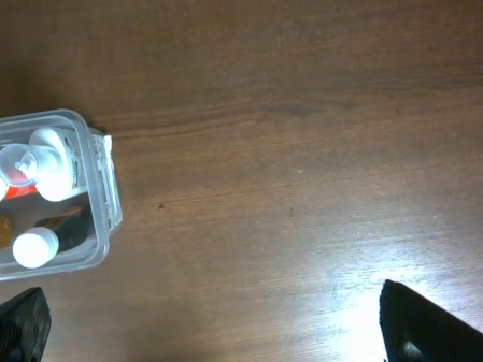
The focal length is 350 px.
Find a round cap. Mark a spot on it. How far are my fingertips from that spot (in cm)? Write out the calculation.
Where the fingertips would meet: at (199, 307), depth ≈ 9.5 cm
Round cap: at (34, 246), depth ≈ 27.5 cm
Ahead = object depth − fingertip depth = 27.5 − 9.5 = 18.0 cm
Right of the fingertips ≈ -13.1 cm
Down from the fingertips ≈ 1.8 cm
Total distance = √(ahead² + right² + down²) = √(18.0² + (-13.1)² + 1.8²) = 22.3 cm
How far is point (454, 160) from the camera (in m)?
0.369
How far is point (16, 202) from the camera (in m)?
0.393
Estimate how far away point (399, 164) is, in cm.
37.2
